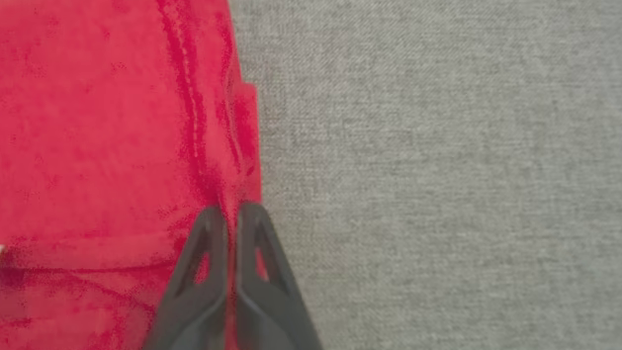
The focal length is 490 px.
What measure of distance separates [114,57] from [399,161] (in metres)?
0.08

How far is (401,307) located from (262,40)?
0.08 metres

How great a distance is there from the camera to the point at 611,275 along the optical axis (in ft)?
0.44

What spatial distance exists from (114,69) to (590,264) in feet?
0.42

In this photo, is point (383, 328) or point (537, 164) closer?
point (383, 328)

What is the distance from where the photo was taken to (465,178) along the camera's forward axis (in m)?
0.13

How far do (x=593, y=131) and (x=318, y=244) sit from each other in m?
0.08

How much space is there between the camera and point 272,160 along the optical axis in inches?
4.85

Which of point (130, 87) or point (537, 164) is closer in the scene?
point (130, 87)

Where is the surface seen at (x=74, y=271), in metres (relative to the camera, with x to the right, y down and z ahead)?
(-0.053, 0.022, 0.103)

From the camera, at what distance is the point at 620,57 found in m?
0.16

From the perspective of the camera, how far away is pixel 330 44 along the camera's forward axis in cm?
13.8

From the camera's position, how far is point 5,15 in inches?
4.54

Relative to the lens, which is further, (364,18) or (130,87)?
(364,18)

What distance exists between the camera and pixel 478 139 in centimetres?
13.8

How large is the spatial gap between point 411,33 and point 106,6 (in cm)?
8.4

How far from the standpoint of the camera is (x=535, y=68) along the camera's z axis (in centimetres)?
14.9

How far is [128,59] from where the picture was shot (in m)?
0.12

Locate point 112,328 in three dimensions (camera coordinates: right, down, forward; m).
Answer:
(-0.043, 0.034, 0.101)

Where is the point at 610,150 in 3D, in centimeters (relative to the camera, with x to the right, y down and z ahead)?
(7.9, -0.7, 14.5)

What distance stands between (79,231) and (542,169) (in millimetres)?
118
